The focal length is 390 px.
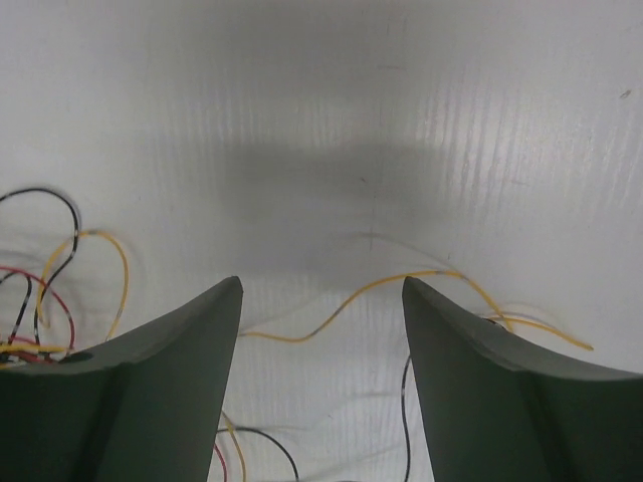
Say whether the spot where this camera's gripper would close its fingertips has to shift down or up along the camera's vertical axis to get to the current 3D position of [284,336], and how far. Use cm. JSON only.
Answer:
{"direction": "down", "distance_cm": 2.7}

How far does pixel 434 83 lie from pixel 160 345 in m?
0.133

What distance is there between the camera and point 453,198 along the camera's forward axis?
162 millimetres

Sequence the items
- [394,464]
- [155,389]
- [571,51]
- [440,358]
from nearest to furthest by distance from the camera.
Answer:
1. [155,389]
2. [440,358]
3. [571,51]
4. [394,464]

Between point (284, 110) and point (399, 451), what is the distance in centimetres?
17.5

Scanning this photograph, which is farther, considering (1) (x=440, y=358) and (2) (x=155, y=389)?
(1) (x=440, y=358)

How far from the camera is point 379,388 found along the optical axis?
0.191m

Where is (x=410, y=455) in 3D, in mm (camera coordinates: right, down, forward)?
(44, 110, 200)

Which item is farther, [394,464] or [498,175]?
[394,464]

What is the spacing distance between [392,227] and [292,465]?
141 millimetres

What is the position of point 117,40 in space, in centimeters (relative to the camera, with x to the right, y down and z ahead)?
(-8.5, -8.3, 15.7)

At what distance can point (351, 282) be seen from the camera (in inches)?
6.96

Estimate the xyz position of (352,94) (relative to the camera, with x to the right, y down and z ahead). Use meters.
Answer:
(0.011, -0.059, 0.154)

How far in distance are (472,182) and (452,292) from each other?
0.049 metres

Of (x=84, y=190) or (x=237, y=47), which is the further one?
(x=84, y=190)

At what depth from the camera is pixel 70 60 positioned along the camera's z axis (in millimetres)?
161

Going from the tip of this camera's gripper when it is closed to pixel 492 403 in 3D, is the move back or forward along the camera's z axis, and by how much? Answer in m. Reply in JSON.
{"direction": "back", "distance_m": 0.078}

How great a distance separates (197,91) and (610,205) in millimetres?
174

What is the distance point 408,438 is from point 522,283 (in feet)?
0.318

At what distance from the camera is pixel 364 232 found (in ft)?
0.557

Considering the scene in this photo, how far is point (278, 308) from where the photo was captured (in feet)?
0.603

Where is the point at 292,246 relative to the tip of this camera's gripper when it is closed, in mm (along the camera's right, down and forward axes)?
(-13, -16, 25)

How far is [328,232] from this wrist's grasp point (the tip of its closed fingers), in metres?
0.032

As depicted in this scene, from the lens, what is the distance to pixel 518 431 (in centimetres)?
6.2

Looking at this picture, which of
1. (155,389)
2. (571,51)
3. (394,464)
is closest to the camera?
(155,389)

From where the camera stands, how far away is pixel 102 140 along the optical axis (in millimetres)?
169

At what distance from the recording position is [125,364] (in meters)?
0.068
